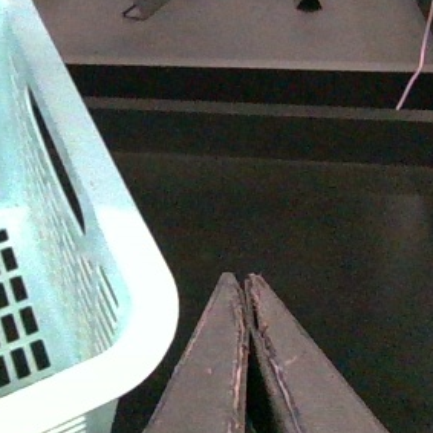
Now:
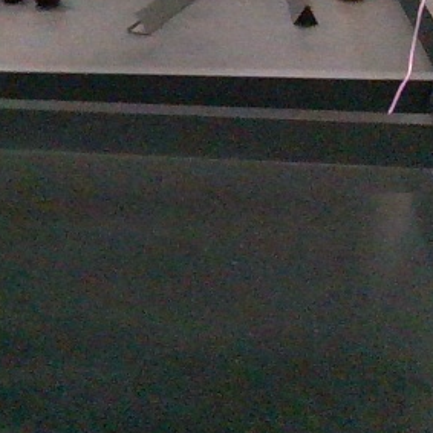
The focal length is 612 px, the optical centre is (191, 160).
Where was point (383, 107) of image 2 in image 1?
[393, 101]
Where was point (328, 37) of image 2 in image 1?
[333, 22]
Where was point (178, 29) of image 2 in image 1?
[175, 13]
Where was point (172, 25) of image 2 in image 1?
[169, 8]
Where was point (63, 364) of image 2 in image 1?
hidden
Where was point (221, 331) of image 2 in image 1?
hidden
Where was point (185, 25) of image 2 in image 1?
[183, 8]
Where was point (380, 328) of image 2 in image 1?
[389, 347]
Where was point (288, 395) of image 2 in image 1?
hidden
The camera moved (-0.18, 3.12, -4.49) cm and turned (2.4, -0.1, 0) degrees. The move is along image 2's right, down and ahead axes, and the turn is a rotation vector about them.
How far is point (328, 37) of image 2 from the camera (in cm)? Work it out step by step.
In image 1: (333, 22)
Lens distortion: small
Without the rotation = (333, 22) rotated by (-2.4, 0.1, 0) degrees = (333, 49)
Parallax in y = 49 - 37 = 12 px
Pixels from centre = 49 - 160 = -111 px
Depth = (focal length * move down - pixels from centre * move ahead) / parallax = (612 * 3.12 - (-111) * (-4.49)) / 12 = (1909.44 - 498.39) / 12 = 1411.05 / 12 = 117.6 cm
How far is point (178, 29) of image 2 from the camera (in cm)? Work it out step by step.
In image 1: (175, 13)
Lens distortion: small
Without the rotation = (175, 13) rotated by (-2.4, 0.1, 0) degrees = (176, 40)
Parallax in y = 40 - 29 = 11 px
Pixels from centre = 40 - 160 = -120 px
Depth = (focal length * move down - pixels from centre * move ahead) / parallax = (612 * 3.12 - (-120) * (-4.49)) / 11 = (1909.44 - 538.8) / 11 = 1370.64 / 11 = 124.6 cm
